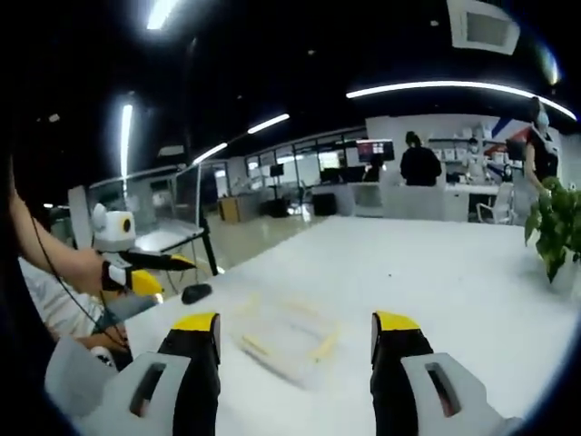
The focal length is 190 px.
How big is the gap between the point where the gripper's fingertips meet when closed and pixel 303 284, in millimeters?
395

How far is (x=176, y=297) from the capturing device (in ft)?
1.568

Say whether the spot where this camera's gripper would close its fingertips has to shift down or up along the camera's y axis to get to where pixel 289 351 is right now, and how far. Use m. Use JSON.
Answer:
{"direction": "down", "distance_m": 0.170}

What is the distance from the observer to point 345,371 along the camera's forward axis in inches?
8.81

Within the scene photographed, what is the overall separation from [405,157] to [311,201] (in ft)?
9.567

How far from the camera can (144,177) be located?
12.882 feet

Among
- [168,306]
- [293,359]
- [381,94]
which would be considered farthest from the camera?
[381,94]

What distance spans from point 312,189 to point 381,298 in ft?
14.856

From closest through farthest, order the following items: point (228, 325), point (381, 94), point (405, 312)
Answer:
point (405, 312)
point (228, 325)
point (381, 94)

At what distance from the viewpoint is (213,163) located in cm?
496.7

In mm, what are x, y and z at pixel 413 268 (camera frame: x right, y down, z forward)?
(350, 130, 473)

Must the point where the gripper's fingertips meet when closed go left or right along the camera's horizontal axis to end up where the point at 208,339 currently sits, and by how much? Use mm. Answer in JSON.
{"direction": "left", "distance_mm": 51}

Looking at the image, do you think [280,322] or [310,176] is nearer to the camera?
[280,322]

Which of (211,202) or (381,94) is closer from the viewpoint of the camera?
(381,94)

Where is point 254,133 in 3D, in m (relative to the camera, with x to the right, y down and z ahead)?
(-1.136, -2.632, 5.113)

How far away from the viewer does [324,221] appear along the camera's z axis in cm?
115.7

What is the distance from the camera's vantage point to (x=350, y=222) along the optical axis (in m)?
1.040

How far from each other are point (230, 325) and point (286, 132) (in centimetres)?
561.7

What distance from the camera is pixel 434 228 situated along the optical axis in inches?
29.13

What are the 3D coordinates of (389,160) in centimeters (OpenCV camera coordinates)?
(162.3, -107.3, 282.7)

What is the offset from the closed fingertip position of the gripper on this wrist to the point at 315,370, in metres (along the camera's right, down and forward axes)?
(0.023, 0.175, 0.111)

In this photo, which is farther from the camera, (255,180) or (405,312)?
(255,180)

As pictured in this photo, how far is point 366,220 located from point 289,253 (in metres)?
0.545

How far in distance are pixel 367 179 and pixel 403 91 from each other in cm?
327.0

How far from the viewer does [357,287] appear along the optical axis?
0.451m

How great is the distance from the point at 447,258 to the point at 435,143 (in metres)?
5.134

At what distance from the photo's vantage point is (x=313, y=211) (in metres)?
4.818
